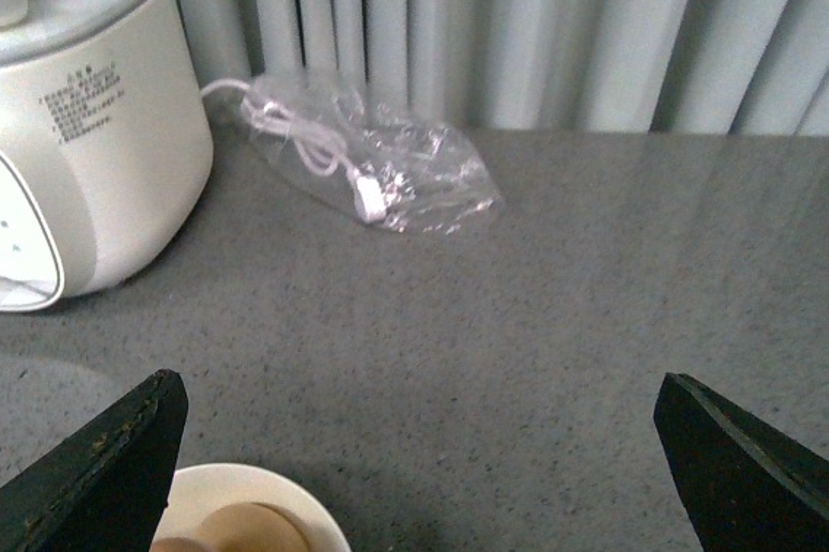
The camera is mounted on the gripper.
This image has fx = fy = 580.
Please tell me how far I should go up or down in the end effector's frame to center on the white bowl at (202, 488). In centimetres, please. 13.1 centimetres down
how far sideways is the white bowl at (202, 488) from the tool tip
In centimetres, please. 7.4 centimetres to the left
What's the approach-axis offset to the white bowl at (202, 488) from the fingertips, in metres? ~0.083 metres
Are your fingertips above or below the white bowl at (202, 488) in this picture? above
